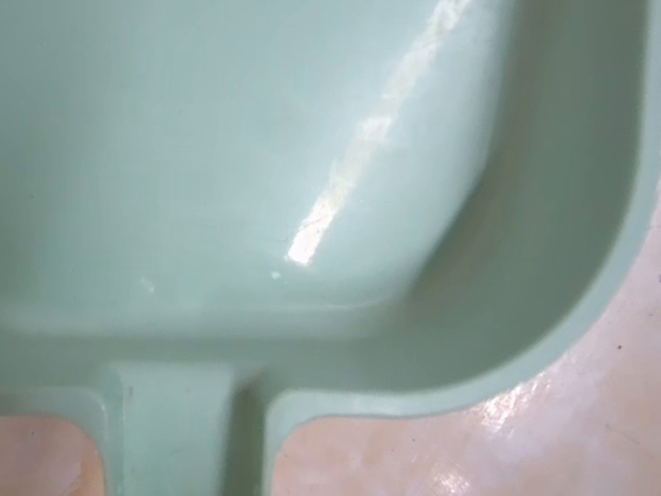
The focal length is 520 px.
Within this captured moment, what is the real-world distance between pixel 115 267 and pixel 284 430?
0.047m

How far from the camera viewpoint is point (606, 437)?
0.205 m

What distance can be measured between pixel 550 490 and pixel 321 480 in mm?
76

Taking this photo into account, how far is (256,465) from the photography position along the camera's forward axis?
73 millimetres

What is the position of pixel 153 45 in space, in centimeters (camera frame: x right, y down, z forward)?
(-3.3, -3.5, 9.5)

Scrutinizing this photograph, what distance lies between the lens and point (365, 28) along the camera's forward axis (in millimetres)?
103

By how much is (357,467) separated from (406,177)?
0.126 meters

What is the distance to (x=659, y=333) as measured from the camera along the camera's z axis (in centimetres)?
20.6

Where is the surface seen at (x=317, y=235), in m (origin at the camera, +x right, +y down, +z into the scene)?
(-0.003, -0.002, 0.105)

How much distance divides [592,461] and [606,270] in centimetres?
13.4

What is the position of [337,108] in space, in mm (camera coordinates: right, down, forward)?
(0, -24, 103)

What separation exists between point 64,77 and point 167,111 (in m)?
0.021

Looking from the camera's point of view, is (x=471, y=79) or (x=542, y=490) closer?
(x=471, y=79)

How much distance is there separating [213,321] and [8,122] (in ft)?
0.177

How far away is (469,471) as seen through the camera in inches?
7.93

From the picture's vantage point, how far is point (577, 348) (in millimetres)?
204

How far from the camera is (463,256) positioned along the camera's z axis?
0.111 metres

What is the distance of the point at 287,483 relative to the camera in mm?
196

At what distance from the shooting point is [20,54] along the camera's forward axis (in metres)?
0.089

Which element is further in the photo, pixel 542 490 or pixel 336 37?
pixel 542 490

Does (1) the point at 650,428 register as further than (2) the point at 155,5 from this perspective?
Yes
